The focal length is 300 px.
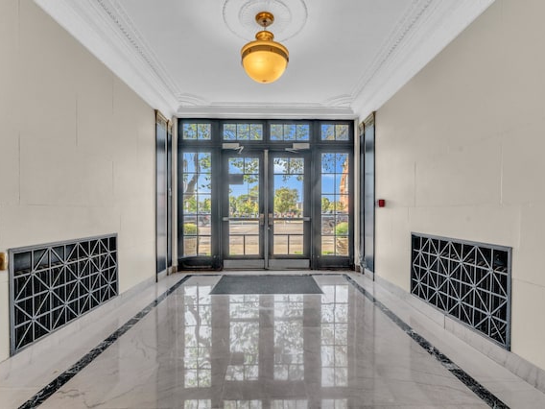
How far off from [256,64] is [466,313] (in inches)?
113

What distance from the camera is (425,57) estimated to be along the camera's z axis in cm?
308

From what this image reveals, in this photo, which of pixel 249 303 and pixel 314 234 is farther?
pixel 314 234

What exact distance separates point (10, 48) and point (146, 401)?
2.49m

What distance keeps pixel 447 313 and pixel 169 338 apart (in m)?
2.52

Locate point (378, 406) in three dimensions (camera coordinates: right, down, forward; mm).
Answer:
(607, 1158, 1706)

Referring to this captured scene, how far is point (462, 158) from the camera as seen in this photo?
2.56 m

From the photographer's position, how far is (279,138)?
542 centimetres

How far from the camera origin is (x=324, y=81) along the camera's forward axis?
419cm

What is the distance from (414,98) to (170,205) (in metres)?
4.04

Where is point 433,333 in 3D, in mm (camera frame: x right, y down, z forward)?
(1436, 1154, 2660)

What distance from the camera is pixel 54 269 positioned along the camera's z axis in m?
2.46

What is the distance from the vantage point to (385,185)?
13.7ft

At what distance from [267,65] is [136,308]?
2.89 m

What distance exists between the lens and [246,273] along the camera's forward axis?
5185 millimetres

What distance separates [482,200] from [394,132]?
179cm

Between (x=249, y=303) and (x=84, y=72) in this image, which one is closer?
(x=84, y=72)

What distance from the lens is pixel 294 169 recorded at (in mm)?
5460

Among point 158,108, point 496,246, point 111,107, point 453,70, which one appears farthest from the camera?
point 158,108

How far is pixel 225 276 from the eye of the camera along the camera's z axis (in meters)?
4.97

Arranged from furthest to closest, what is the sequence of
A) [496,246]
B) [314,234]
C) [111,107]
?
1. [314,234]
2. [111,107]
3. [496,246]

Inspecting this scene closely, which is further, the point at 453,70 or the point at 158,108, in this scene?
the point at 158,108

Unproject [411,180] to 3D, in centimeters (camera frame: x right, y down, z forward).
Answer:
(160, -28, 344)
